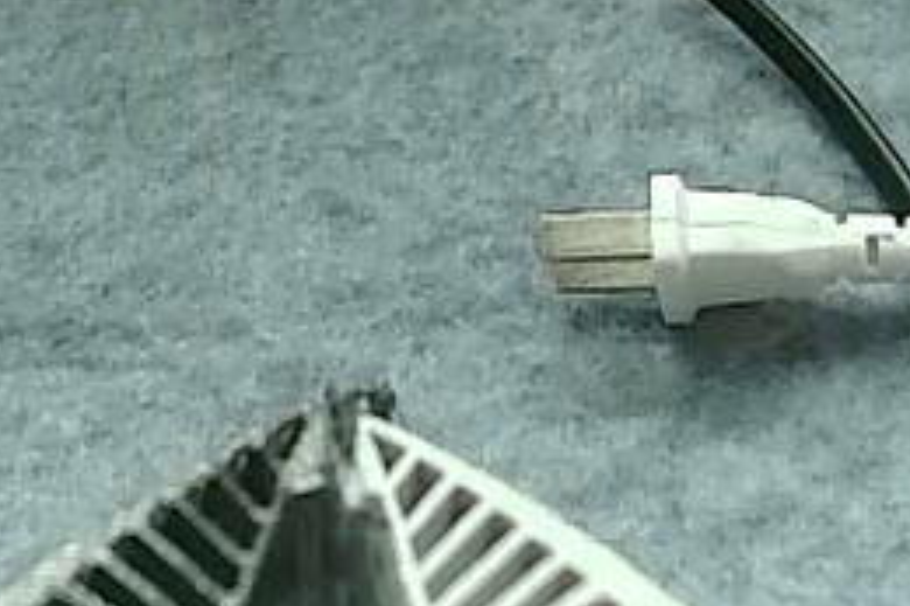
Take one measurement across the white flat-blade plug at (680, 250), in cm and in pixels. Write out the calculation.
True span ≈ 4.5 cm
Edges: (536, 228), (885, 283)
Apparent span = √((885 − 536)² + (283 − 228)²) = 353 px
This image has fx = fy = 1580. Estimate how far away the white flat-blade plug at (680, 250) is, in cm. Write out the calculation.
Depth = focal length × true span ÷ apparent span = 1580 × 4.5 ÷ 353 = 20.1 cm
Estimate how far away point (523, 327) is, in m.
0.223
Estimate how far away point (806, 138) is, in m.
0.229
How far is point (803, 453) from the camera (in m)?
0.200
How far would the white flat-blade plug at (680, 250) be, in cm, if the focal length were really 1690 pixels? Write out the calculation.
Depth = focal length × true span ÷ apparent span = 1690 × 4.5 ÷ 353 = 21.5 cm
